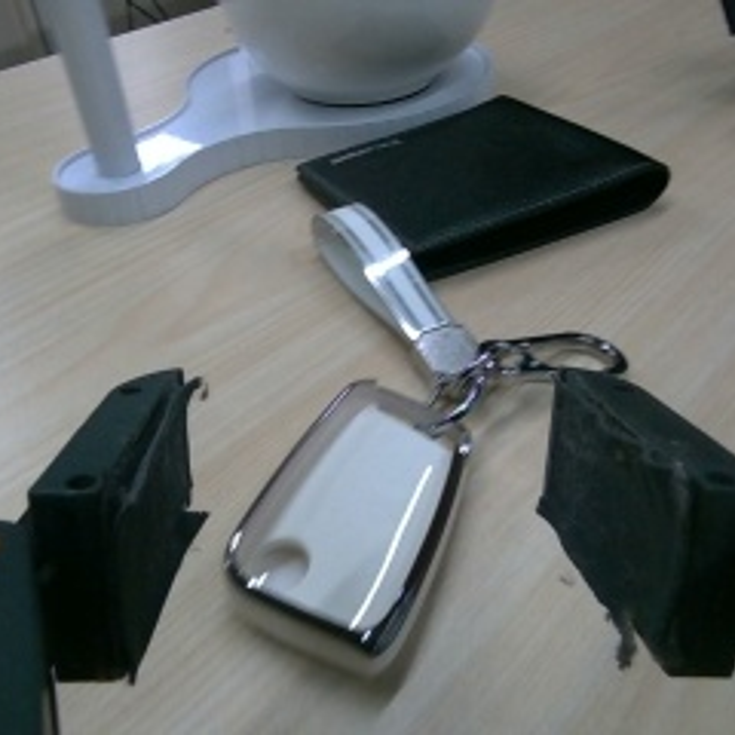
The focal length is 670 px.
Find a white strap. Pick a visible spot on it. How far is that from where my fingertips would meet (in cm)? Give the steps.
Where the fingertips would meet: pixel (375, 411), depth ≈ 11.4 cm
White strap: pixel (390, 277), depth ≈ 20.9 cm
Ahead = object depth − fingertip depth = 20.9 − 11.4 = 9.5 cm
Right of the fingertips ≈ 1.3 cm
Down from the fingertips ≈ -3.6 cm
Total distance = √(ahead² + right² + down²) = √(9.5² + 1.3² + (-3.6)²) = 10.2 cm
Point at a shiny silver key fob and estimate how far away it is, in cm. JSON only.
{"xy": [353, 512], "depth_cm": 14.6}
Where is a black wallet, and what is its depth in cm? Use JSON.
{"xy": [491, 185], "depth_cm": 24.9}
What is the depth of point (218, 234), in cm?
26.9
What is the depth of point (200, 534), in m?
0.160
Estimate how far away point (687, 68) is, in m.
0.383
